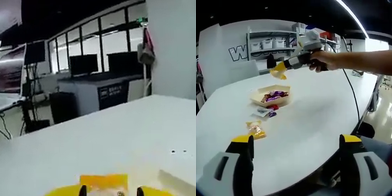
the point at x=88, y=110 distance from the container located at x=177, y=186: 2.20 m.
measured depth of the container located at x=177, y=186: 0.25 m.
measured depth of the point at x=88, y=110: 2.42 m.
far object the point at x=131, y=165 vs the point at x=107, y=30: The point at x=107, y=30.
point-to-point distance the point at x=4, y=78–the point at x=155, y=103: 0.85 m.
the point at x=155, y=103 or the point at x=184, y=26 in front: The point at x=155, y=103.
